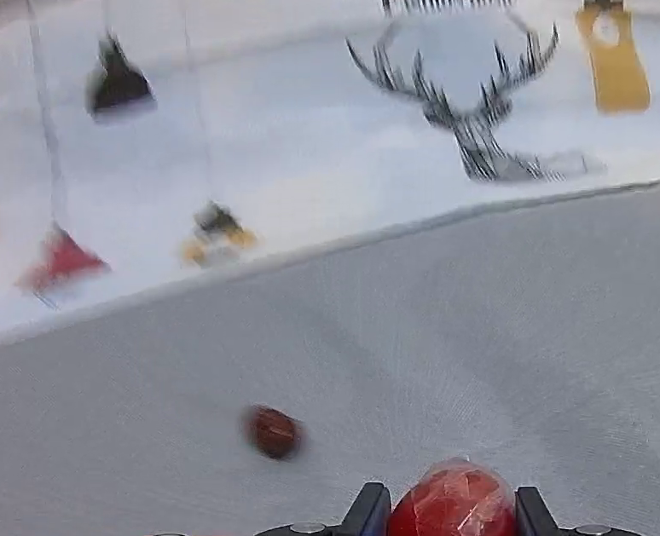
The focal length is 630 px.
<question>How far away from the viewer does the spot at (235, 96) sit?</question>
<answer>53.0cm.</answer>
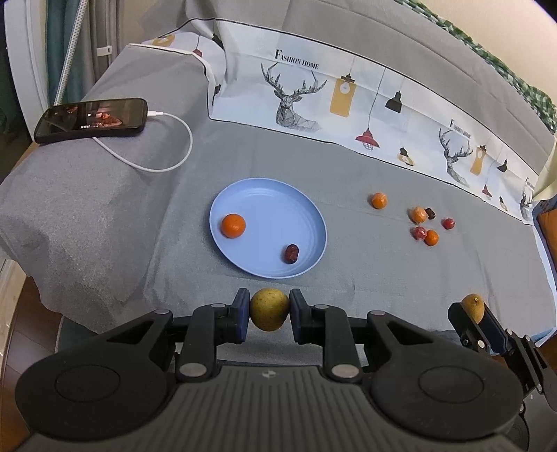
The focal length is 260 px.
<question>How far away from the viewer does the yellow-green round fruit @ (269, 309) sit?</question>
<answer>12.3cm.</answer>
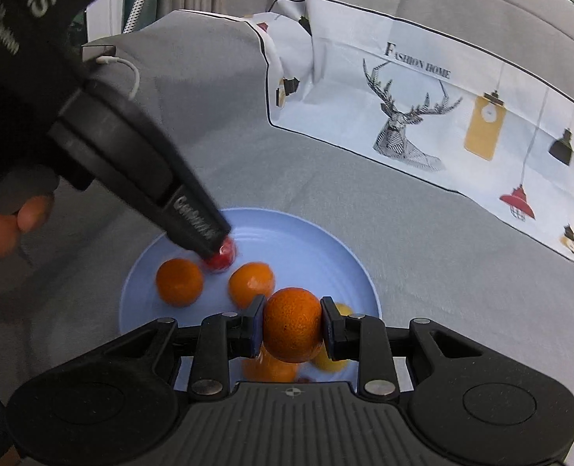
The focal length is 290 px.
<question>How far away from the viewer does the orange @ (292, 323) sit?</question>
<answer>11.5cm.</answer>
